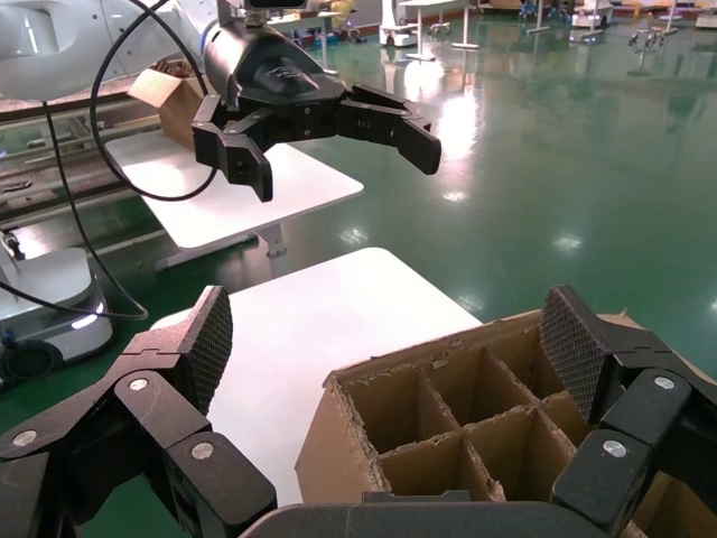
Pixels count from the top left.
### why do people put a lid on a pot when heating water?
it keeps the heat in so the water boils faster.

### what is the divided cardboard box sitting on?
a white table

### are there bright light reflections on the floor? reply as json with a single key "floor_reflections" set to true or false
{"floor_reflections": true}

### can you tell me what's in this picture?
a robot gripper's view of a divided cardboard box on a white table, with another black gripper on a white arm above and a shiny green floor behind.

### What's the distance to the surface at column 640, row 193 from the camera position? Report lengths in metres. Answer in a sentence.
The camera is 2.61 metres from the surface at column 640, row 193.

